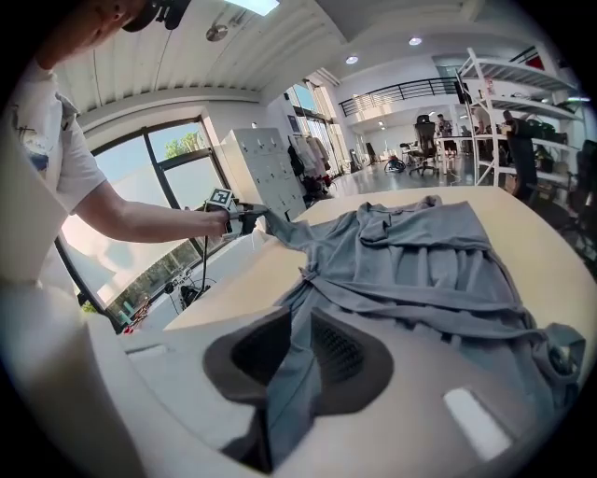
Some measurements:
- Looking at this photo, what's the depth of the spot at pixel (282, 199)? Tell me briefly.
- The spot at pixel (282, 199) lies at roughly 216.0 cm from the camera.
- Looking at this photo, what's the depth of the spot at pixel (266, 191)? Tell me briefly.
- The spot at pixel (266, 191) lies at roughly 192.7 cm from the camera.
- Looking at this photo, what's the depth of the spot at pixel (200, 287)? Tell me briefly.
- The spot at pixel (200, 287) lies at roughly 158.5 cm from the camera.
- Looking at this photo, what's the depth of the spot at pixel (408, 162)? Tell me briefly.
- The spot at pixel (408, 162) lies at roughly 358.7 cm from the camera.
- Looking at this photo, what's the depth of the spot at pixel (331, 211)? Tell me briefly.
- The spot at pixel (331, 211) lies at roughly 63.7 cm from the camera.
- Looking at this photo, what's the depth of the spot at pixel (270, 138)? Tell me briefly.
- The spot at pixel (270, 138) lies at roughly 192.5 cm from the camera.
